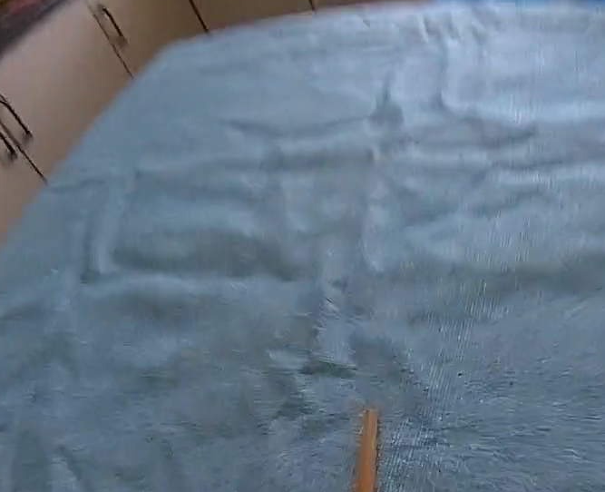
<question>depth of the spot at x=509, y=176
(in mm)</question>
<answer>267 mm</answer>
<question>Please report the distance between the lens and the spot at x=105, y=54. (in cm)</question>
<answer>128 cm</answer>
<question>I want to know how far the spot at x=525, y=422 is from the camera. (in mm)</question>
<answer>178 mm</answer>
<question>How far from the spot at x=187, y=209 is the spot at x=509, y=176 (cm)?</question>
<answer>19 cm</answer>
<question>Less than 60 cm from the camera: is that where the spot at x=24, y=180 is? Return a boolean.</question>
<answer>false</answer>
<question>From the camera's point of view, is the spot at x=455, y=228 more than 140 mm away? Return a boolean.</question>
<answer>true</answer>
